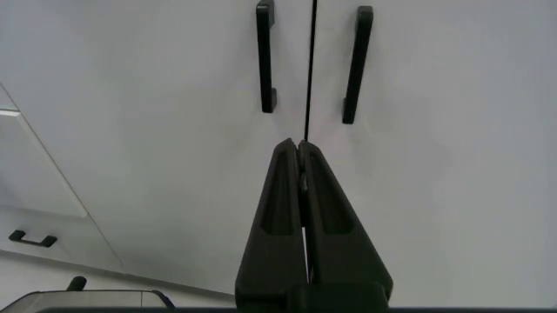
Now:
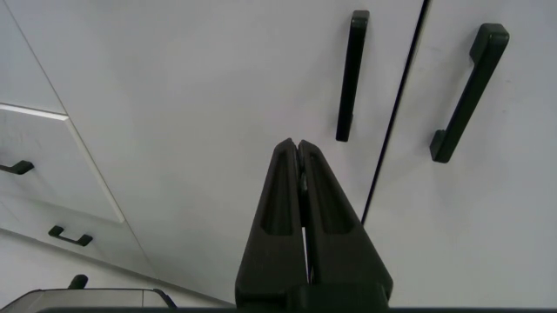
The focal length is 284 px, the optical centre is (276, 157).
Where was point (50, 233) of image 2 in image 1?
[11, 238]
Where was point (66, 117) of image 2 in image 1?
[18, 113]
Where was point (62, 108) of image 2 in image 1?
[13, 104]
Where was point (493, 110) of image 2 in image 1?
[382, 78]
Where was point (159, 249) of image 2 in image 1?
[125, 241]
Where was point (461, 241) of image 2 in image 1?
[385, 198]
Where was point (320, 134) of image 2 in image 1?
[252, 110]
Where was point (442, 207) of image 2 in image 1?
[363, 168]
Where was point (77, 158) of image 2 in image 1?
[33, 154]
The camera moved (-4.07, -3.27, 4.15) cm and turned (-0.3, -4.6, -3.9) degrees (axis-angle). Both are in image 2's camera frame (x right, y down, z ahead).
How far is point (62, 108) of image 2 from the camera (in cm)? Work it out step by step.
Match in image 1: (13, 104)
Lens distortion: small
Corrected for the turn = (13, 104) rotated by (0.3, 4.6, 3.9) degrees = (56, 90)
Parallax in y = 90 - 108 = -18 px
Pixels from centre = 90 - 157 = -67 px
Depth = (focal length * move down - pixels from centre * move ahead) / parallax = (284 * (-3.27) - (-67) * 4.15) / (-18) = (-928.68 - (-278.05)) / (-18) = -650.63 / (-18) = 36.1 cm
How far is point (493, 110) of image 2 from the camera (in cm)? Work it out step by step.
Match in image 1: (382, 78)
Lens distortion: small
Corrected for the turn = (382, 78) rotated by (0.3, 4.6, 3.9) degrees = (414, 82)
Parallax in x = 414 - 493 = -79 px
Pixels from centre = 414 - 276 = 138 px
Depth = (focal length * move right - pixels from centre * move ahead) / parallax = (284 * (-4.07) - 138 * 4.15) / (-79) = (-1155.88 - 572.7) / (-79) = -1728.58 / (-79) = 21.9 cm
